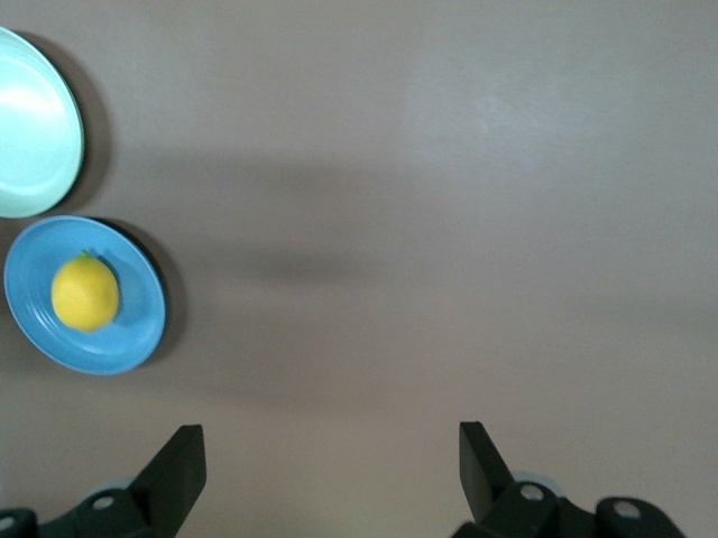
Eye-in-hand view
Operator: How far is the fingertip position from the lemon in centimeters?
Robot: About 42.8cm.
